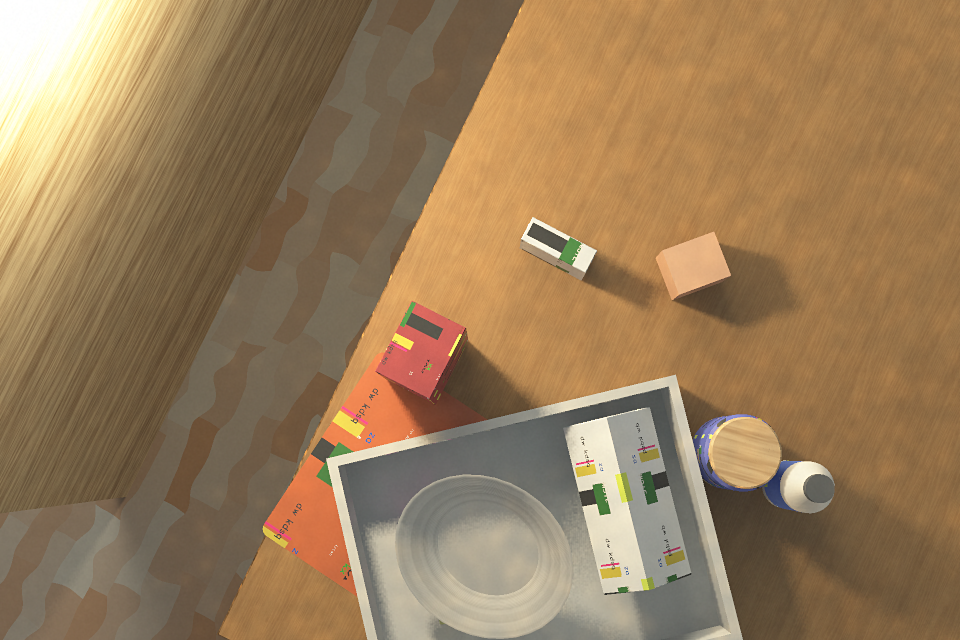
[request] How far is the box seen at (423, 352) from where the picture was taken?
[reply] about 5 feet
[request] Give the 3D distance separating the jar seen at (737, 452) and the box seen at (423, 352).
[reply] about 1 foot
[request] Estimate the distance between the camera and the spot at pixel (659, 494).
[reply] about 5 feet
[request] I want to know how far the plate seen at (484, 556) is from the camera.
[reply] about 5 feet
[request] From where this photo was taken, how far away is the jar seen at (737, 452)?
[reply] about 5 feet
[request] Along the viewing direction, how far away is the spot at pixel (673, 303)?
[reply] about 5 feet
